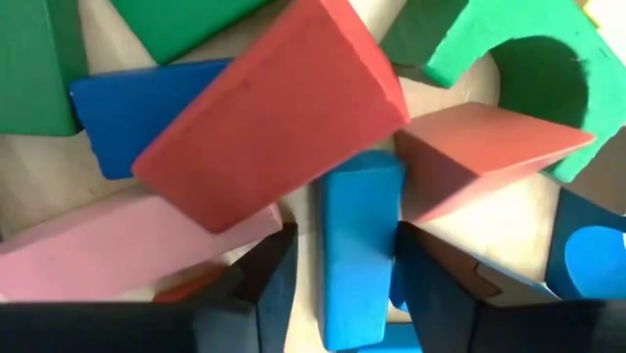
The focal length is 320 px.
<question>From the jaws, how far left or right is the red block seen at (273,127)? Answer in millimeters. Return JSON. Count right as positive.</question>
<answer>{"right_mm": -19}</answer>
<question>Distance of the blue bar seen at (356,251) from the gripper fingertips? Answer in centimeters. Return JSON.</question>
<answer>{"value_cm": 0.9}</answer>
